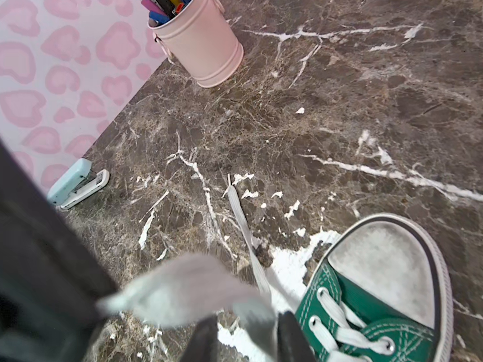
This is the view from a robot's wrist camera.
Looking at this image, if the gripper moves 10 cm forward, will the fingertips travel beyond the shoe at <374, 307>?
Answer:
yes
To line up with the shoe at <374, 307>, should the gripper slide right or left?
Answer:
right
